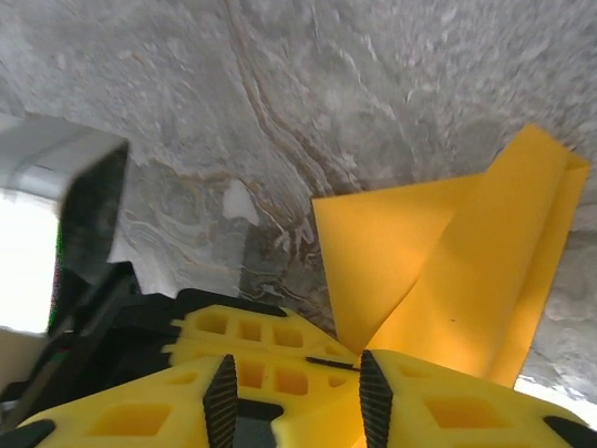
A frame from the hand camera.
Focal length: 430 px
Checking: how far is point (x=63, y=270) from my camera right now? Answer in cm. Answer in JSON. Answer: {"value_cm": 10.5}
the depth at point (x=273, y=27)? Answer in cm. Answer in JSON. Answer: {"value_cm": 14.6}
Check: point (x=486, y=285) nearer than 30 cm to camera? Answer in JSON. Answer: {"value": true}
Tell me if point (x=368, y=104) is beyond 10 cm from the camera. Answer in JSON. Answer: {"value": true}
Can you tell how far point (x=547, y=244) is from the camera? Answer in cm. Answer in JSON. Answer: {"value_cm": 10.1}
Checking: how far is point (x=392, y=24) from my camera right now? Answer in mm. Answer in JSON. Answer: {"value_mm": 117}
